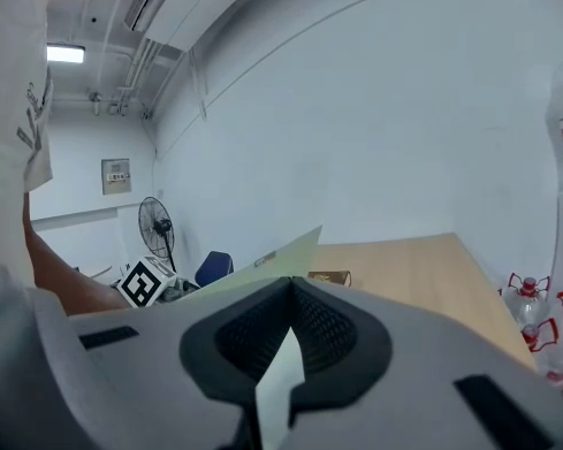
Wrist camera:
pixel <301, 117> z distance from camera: 89 cm
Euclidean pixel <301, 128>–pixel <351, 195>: 49 cm
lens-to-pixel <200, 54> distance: 136 cm
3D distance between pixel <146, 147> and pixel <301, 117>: 297 cm
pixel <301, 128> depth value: 91 cm
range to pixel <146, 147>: 242 cm
